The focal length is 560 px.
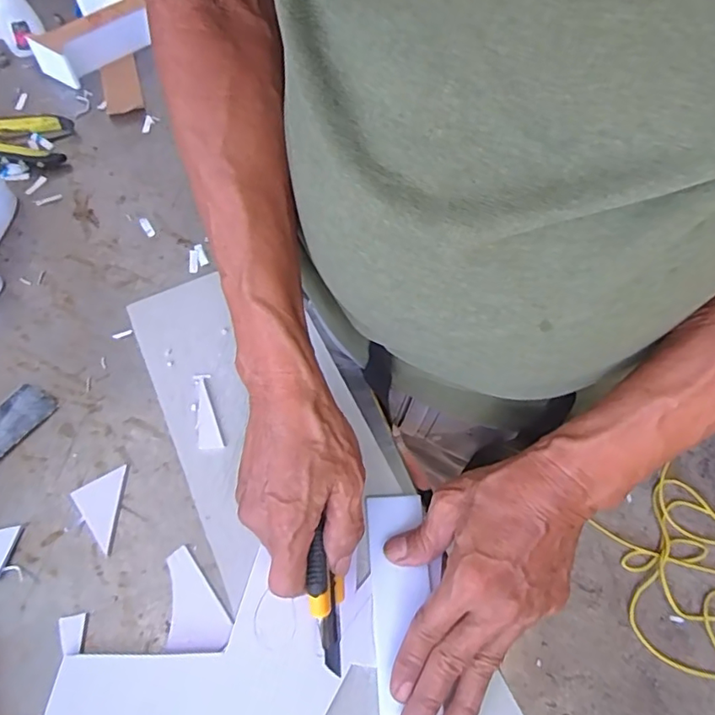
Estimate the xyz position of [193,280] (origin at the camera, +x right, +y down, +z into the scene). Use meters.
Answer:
(-0.145, -0.068, 0.494)

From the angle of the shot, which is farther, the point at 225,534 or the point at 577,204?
the point at 225,534

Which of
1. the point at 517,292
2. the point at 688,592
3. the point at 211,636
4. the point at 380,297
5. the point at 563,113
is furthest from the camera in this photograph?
the point at 688,592

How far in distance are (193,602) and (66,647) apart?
83 millimetres

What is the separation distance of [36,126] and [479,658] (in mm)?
629

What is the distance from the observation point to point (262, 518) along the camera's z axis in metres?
0.328

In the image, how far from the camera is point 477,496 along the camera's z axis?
0.334 meters

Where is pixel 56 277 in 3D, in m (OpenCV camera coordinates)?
(-0.270, -0.071, 0.500)

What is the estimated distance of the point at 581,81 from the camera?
194 mm

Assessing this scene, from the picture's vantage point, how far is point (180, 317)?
476mm

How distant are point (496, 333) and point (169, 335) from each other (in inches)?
11.68

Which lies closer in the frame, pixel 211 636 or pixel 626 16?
pixel 626 16

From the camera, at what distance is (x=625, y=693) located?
3.244 ft

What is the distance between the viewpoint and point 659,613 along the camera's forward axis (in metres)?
1.047

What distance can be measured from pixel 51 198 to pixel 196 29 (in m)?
0.319

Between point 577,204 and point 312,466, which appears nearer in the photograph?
point 577,204

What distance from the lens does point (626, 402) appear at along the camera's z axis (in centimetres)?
31.0

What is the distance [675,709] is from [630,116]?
1157 mm

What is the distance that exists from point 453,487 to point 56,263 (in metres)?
0.407

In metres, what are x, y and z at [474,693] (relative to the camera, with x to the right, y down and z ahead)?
(0.069, 0.199, 0.331)

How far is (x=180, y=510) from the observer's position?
1.325ft

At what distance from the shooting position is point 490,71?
210 millimetres

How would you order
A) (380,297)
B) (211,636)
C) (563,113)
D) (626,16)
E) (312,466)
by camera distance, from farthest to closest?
1. (211,636)
2. (312,466)
3. (380,297)
4. (563,113)
5. (626,16)
